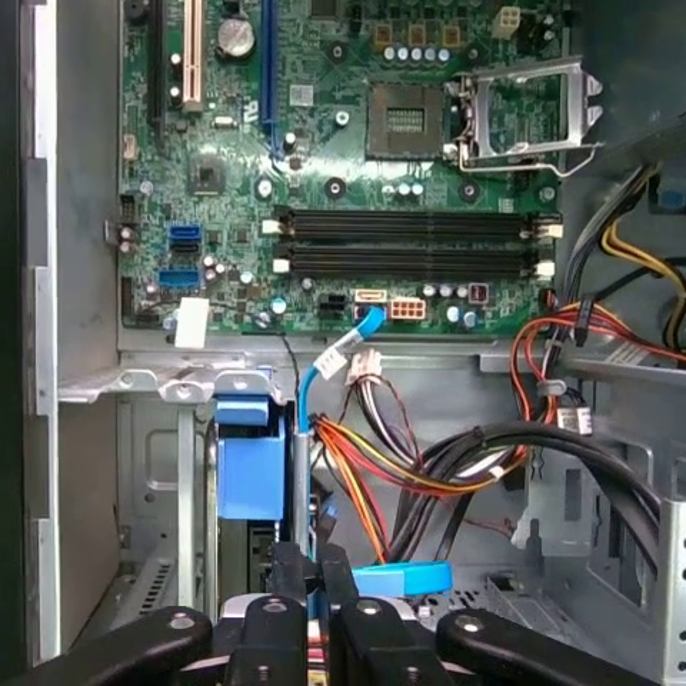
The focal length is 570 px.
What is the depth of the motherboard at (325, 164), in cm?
31.4
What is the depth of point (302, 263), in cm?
31.3
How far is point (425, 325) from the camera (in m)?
0.321
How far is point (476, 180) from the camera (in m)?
0.317
